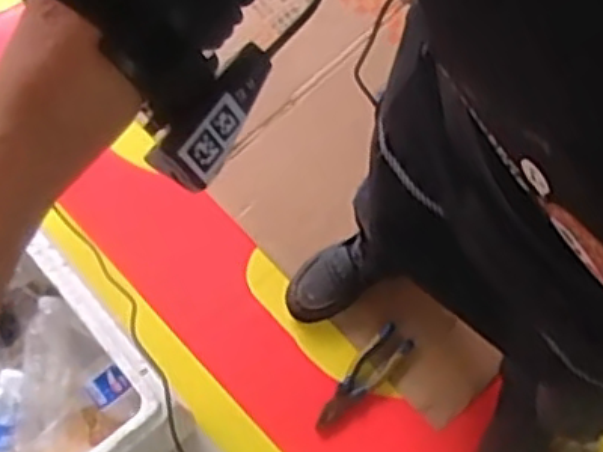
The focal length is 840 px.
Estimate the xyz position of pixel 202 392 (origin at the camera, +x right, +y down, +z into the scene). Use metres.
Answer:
(-0.151, 0.255, 1.295)

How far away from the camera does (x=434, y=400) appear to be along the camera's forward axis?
1.311 metres

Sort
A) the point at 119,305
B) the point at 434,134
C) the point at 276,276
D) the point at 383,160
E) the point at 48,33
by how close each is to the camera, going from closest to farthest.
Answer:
the point at 48,33
the point at 434,134
the point at 383,160
the point at 119,305
the point at 276,276

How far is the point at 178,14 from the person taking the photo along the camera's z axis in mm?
350

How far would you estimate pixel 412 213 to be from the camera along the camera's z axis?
2.464 ft

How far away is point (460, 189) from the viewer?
59.8 cm

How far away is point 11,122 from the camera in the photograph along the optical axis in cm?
32.7

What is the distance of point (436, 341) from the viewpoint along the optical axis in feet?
4.424

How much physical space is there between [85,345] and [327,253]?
40.3cm

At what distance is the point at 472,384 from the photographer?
4.323 ft

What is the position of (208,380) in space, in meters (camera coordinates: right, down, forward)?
(-0.143, 0.238, 1.305)

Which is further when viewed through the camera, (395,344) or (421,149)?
(395,344)

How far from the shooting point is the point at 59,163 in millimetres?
345

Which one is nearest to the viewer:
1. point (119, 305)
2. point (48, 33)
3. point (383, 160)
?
point (48, 33)

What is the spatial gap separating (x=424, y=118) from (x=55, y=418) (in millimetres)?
889

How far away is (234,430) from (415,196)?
2.238 ft

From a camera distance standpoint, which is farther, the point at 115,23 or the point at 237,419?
the point at 237,419

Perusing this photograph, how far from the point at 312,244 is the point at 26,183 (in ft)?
3.579

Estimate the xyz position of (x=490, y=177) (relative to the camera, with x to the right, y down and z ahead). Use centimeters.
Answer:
(11.6, -3.0, 51.7)

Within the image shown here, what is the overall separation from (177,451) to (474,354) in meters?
0.487

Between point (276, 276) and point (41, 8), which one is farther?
point (276, 276)

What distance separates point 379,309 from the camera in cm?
137.6

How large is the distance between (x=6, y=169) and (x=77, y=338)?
102.1cm
